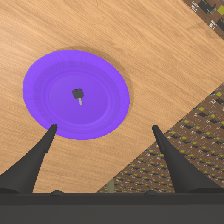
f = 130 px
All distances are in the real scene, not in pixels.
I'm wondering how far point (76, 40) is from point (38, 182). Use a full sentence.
distance from point (38, 182) to point (76, 40) is roughly 60.8 centimetres
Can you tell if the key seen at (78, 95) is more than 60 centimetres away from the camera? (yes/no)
No.
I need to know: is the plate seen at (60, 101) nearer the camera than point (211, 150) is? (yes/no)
Yes.
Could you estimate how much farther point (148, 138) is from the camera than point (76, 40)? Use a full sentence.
The distance from the camera to point (148, 138) minus the distance to point (76, 40) comes out to 18.1 centimetres.
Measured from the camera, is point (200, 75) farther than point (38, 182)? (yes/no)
No.
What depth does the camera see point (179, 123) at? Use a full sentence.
The camera is separated from point (179, 123) by 135.5 centimetres.
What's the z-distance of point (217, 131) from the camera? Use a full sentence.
From the lens, point (217, 131) is about 145.7 centimetres away.
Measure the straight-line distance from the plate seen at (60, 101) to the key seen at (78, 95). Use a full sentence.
The straight-line distance between the plate seen at (60, 101) and the key seen at (78, 95) is 5.2 centimetres.
